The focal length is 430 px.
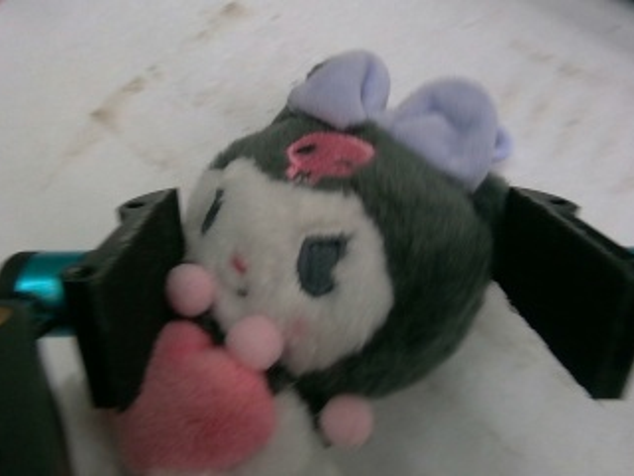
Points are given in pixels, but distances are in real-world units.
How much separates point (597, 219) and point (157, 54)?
166mm

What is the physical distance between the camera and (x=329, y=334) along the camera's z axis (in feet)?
0.285

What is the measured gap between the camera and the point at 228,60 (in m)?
0.164

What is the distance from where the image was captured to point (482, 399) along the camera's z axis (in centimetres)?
11.2

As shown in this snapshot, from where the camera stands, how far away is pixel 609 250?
0.075 meters

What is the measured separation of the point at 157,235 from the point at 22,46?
147mm

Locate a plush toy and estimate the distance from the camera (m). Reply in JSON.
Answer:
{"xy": [323, 238], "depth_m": 0.087}

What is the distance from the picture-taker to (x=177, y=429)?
83mm

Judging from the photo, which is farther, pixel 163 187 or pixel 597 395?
pixel 163 187

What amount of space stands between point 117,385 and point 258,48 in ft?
0.451

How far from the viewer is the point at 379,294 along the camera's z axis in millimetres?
86

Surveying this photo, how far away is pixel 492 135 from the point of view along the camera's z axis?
8.8 centimetres

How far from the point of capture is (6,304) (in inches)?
2.66

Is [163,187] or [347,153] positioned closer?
[347,153]

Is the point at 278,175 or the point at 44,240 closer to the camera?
the point at 278,175

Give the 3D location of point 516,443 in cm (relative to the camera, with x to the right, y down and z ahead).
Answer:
(4.9, 5.1, 10.7)

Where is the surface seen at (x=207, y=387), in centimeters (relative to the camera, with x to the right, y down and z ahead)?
(-2.1, 2.9, 8.3)

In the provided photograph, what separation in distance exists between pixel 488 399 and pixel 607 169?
83 millimetres
